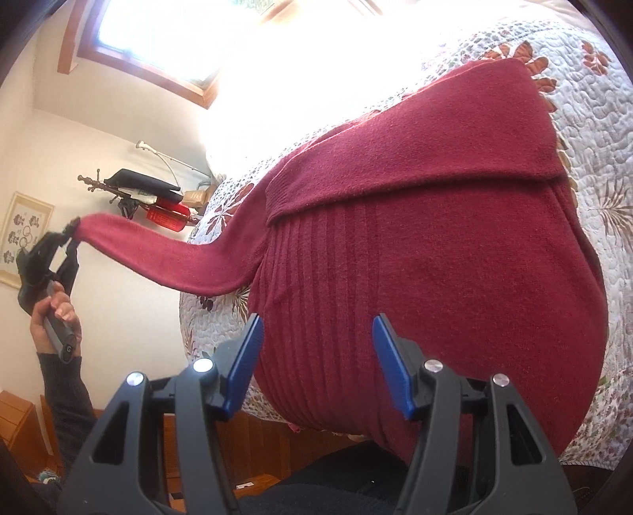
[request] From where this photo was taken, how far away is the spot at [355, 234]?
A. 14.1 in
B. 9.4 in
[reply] B.
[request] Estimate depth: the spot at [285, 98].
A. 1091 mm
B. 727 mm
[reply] A.
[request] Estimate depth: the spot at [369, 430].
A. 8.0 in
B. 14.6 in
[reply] A.
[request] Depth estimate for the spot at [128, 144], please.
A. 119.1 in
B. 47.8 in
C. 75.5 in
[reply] C.
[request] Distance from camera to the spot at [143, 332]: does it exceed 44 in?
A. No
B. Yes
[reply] B.
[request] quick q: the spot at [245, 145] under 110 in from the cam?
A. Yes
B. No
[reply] A.
